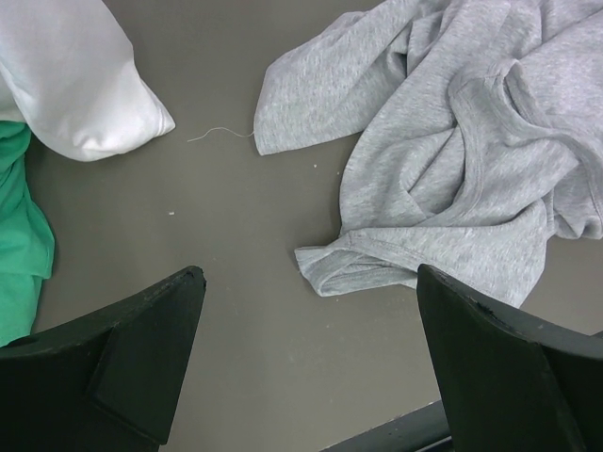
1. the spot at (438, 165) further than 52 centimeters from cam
No.
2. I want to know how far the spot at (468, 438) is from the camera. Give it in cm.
10.0 centimeters.
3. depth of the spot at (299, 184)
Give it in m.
It's about 0.321 meters away.
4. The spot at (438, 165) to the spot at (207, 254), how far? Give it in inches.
About 8.1 inches apart.
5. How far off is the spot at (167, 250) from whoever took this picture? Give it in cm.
The spot at (167, 250) sits about 30.8 centimeters away.
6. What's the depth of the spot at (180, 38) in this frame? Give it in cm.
The depth is 33.2 centimeters.
